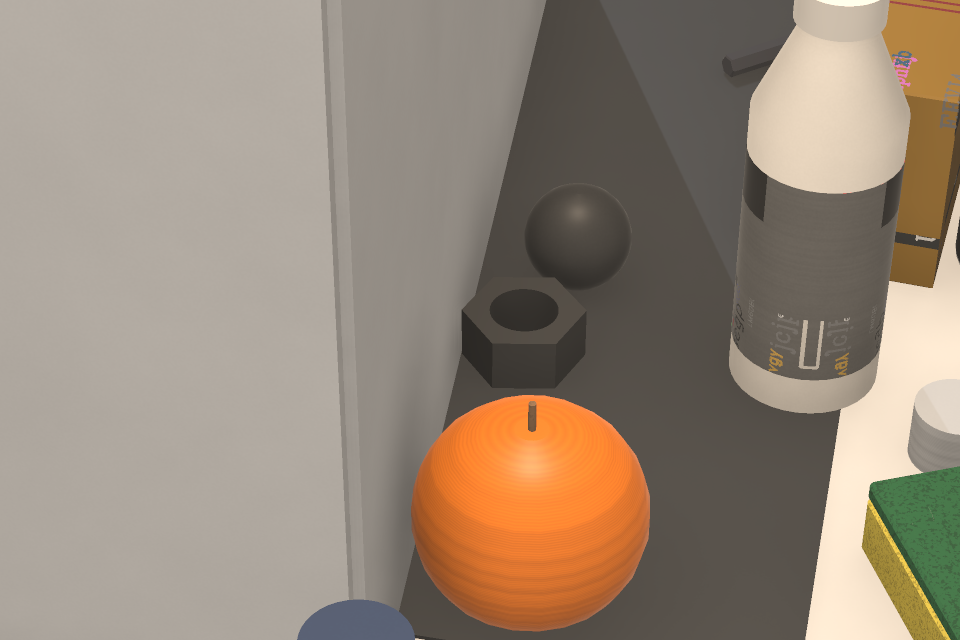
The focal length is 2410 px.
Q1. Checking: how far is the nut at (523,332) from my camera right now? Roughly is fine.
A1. Close to 33 inches.

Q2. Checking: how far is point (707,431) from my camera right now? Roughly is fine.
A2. Close to 33 inches.

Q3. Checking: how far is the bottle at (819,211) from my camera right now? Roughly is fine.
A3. Close to 31 inches.

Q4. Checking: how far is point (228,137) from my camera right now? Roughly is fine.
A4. Close to 23 inches.

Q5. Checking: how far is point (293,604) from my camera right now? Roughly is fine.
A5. Close to 27 inches.

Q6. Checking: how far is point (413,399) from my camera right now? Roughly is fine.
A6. Close to 30 inches.

